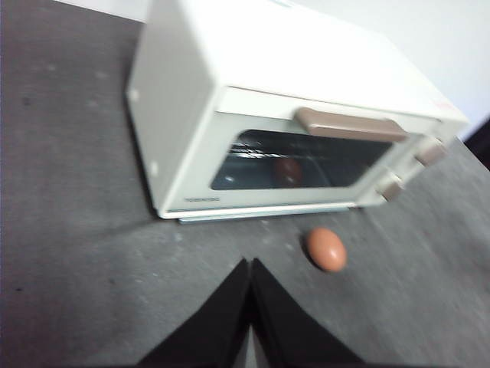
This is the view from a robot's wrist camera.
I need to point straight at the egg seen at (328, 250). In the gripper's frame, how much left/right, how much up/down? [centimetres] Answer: Move the gripper 9.8 centimetres to the right and 16.4 centimetres down.
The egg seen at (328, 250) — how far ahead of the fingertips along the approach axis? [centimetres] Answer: The egg seen at (328, 250) is 28.2 centimetres ahead.
